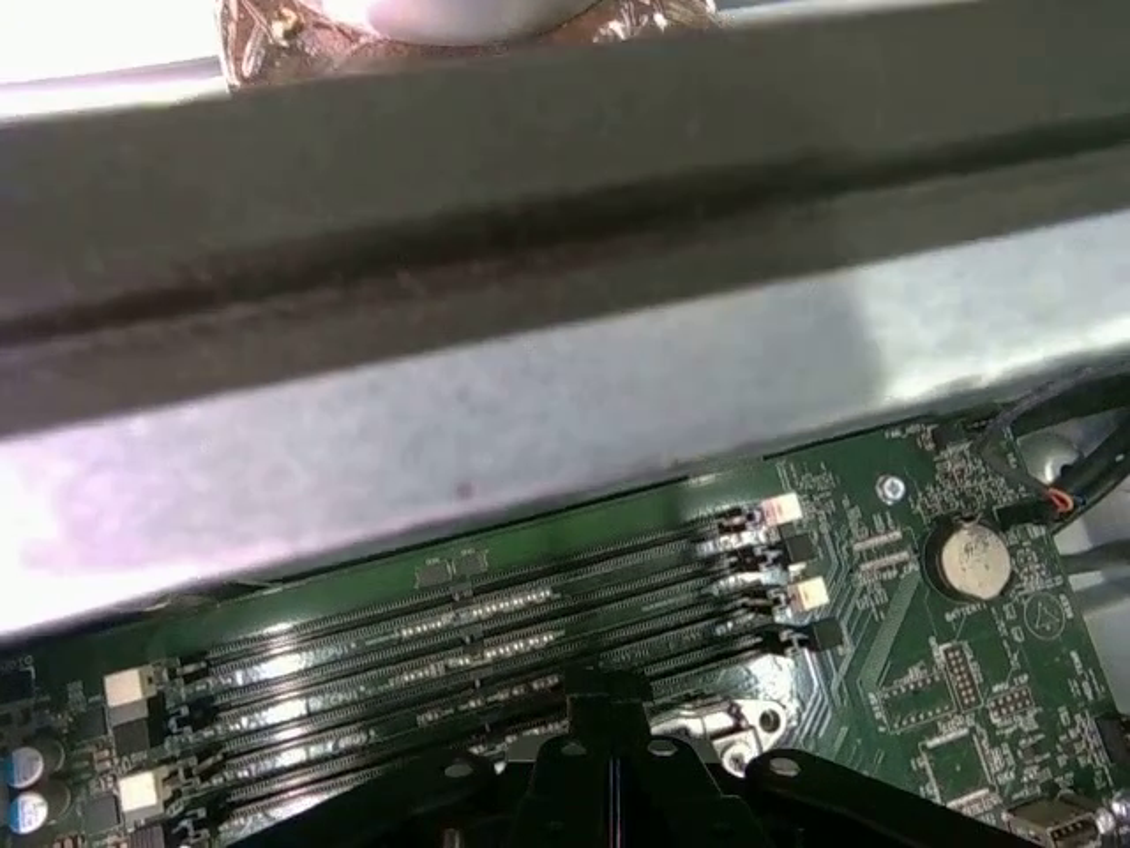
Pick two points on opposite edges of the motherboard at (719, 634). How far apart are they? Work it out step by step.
Physical span ≈ 26.3 cm
Endpoints: (64, 636), (1086, 634)
Apparent span = √((1086 - 64)² + (636 - 634)²) = 1022 px
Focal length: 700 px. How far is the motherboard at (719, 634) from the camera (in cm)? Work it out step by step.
Distance = focal length × physical span / apparent span = 700 × 26.3 / 1022 = 18.0 cm
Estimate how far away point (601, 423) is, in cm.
2.8
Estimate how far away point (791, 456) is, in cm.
19.2
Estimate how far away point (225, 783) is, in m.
0.15
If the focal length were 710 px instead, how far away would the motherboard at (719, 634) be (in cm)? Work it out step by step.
Distance = focal length × physical span / apparent span = 710 × 26.3 / 1022 = 18.3 cm
